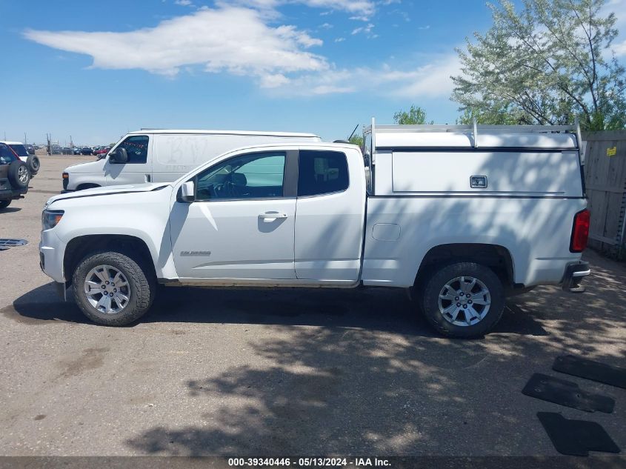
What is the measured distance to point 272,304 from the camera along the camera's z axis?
6875mm

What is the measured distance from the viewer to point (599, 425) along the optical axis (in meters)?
4.09

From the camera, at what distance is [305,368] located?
195 inches

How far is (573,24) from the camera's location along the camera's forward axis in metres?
12.9

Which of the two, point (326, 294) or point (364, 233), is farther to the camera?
point (326, 294)

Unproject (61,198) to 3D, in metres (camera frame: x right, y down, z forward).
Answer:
(-2.73, -0.39, 6.03)

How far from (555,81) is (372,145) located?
372 inches

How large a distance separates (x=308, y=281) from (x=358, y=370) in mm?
1241

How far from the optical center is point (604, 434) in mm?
3955

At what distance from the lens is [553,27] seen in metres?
13.2

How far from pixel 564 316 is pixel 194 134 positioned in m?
8.52

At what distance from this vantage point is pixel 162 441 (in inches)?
147

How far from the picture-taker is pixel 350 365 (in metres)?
5.05

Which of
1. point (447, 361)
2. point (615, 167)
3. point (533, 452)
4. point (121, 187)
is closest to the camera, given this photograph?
point (533, 452)

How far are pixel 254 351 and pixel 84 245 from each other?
7.40 ft

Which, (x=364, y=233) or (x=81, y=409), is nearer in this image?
(x=81, y=409)

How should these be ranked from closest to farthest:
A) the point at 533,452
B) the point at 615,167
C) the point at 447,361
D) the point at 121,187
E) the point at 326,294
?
1. the point at 533,452
2. the point at 447,361
3. the point at 121,187
4. the point at 326,294
5. the point at 615,167

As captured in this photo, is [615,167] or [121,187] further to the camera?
[615,167]

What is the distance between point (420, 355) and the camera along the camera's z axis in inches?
210

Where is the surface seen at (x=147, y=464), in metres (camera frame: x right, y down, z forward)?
(-1.03, 1.44, 3.47)

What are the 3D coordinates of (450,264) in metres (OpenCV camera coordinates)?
(1.42, 0.31, 5.76)

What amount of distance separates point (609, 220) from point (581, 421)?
730cm

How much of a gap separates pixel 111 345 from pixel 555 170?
4745 mm
